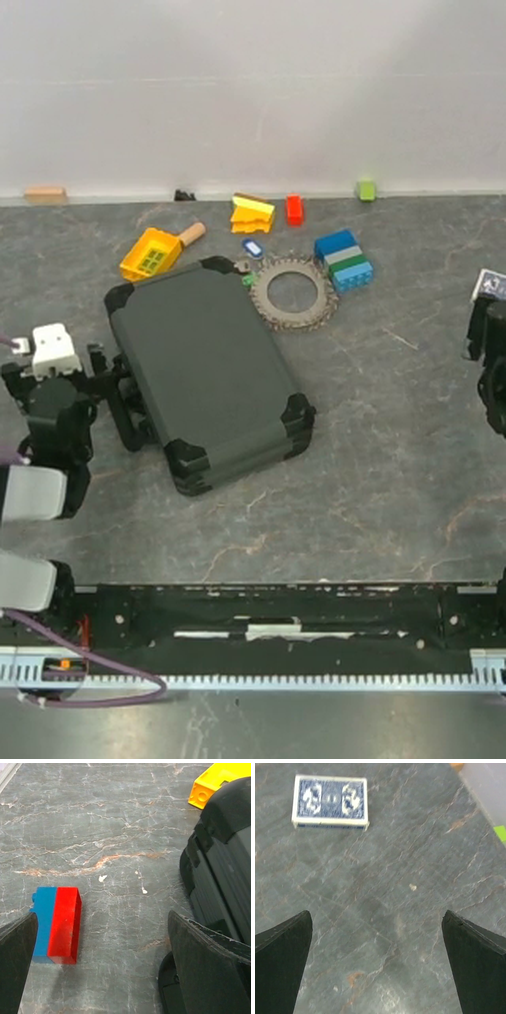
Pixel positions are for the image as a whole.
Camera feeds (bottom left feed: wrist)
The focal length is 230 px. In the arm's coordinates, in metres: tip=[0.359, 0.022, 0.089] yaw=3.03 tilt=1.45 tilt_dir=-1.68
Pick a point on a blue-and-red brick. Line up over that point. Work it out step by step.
Blue-and-red brick: pixel (57, 922)
Going straight down, the gripper lands at: (106, 950)
Offset right in the picture ≈ -0.039 m
Offset up in the picture ≈ 0.015 m
Picture right, in the arm's axes = (cos(yaw), sin(yaw)) = (cos(3.03), sin(3.03)) = (-0.994, 0.111)
Picture up, in the arm's axes = (-sin(yaw), cos(yaw)) = (-0.111, -0.994)
Move = offset right × picture right + offset up × picture up = -0.039 × (-0.994, 0.111) + 0.015 × (-0.111, -0.994) = (0.037, -0.019) m
Target = tip + move = (0.359, 0.022) + (0.037, -0.019) = (0.396, 0.003) m
Length of the move = √(0.037² + (-0.019)²) = 0.042 m
Lined up to begin with (within 0.02 m)? 0.042 ≥ 0.02, so no
